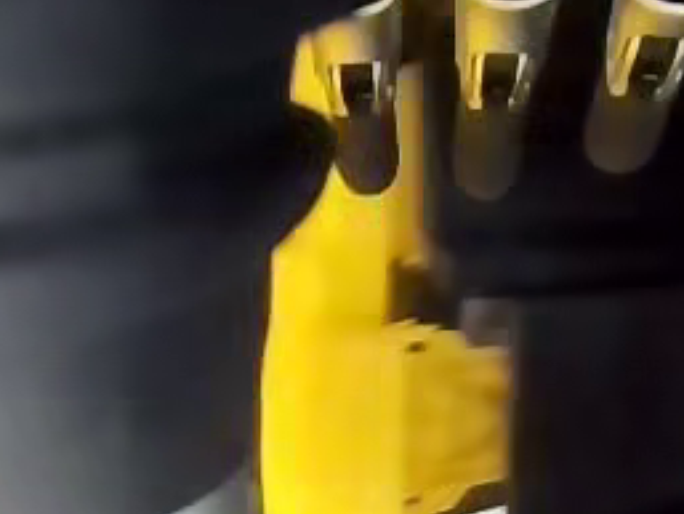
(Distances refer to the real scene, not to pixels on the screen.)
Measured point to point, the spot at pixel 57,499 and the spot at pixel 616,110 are 12.8 centimetres apart.
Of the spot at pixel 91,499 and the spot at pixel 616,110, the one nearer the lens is the spot at pixel 91,499.
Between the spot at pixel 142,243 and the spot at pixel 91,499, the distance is 2.1 centimetres.
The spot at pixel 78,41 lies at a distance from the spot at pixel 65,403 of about 2.5 centimetres.
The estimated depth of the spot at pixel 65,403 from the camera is 5.8 centimetres.
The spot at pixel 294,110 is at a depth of 6.6 centimetres.
